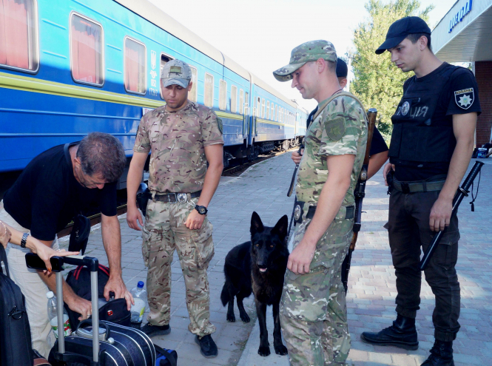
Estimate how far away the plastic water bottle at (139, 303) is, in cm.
252.9
